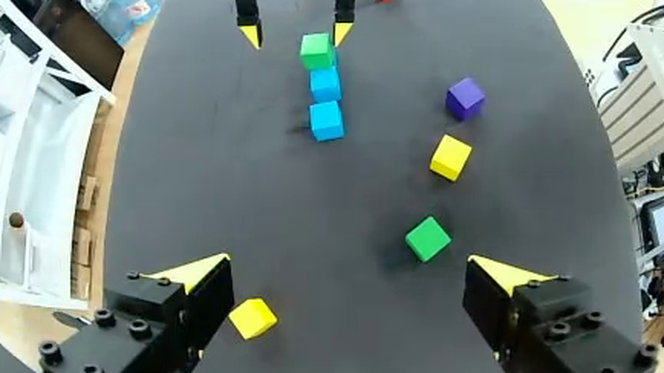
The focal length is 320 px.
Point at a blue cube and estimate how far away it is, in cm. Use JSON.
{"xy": [326, 116], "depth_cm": 34.2}
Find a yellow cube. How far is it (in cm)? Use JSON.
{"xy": [452, 152], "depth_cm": 30.5}
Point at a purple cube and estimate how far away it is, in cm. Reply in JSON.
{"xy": [465, 98], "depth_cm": 32.5}
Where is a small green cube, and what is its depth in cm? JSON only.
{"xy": [429, 236], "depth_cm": 27.8}
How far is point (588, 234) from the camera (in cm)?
27.0
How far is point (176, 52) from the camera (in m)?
0.471
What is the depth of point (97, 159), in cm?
136.9
